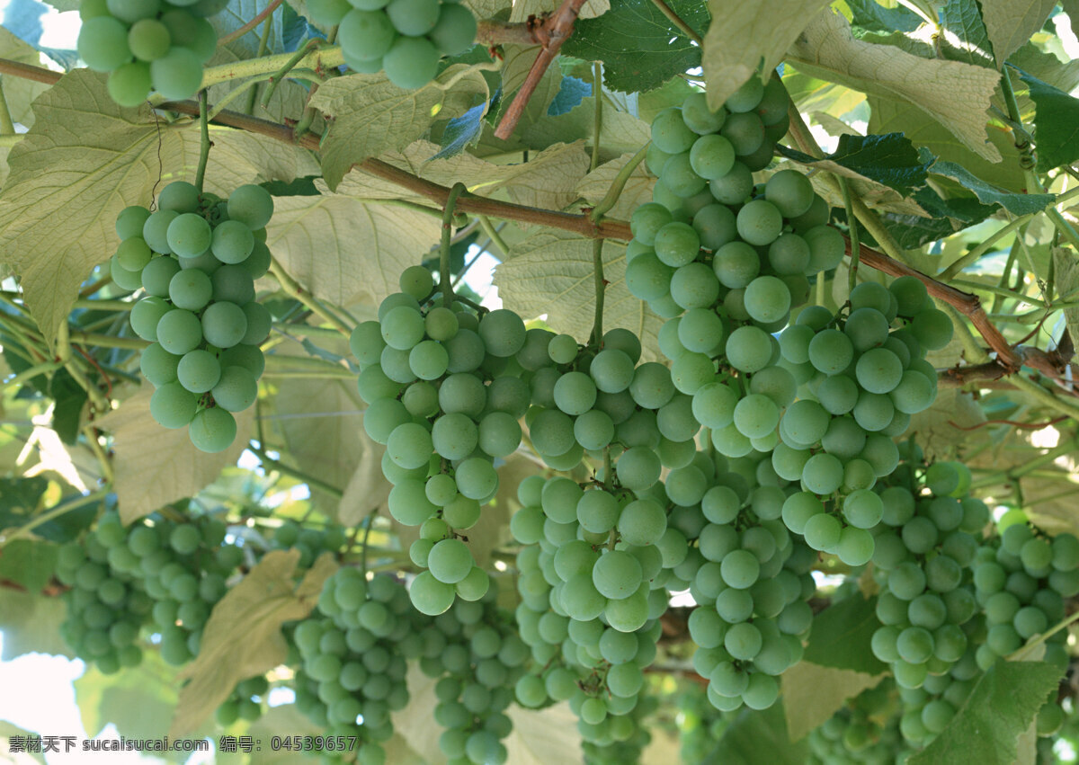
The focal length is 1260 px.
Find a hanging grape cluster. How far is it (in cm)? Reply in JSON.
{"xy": [199, 305], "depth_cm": 51.0}
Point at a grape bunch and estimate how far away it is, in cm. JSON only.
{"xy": [441, 422], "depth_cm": 51.0}
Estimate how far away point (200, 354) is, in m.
0.505
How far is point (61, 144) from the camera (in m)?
0.580
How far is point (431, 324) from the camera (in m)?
0.522
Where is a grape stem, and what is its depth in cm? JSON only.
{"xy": [447, 243], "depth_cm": 55.3}
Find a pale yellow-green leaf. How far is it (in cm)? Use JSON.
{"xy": [900, 79], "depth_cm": 57.1}
